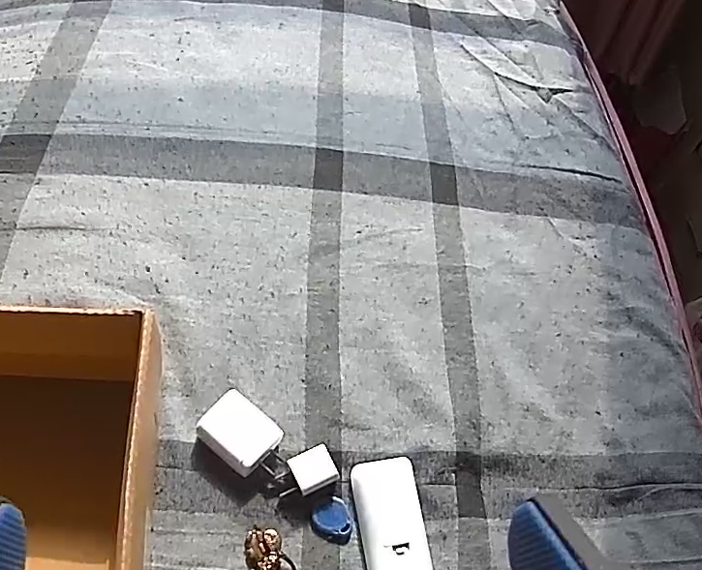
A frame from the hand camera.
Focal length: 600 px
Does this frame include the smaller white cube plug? Yes
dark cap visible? No
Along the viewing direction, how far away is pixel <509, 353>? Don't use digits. Fifty-one centimetres
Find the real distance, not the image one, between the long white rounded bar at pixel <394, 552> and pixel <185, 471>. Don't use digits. Sixteen centimetres
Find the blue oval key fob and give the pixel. <331, 520>
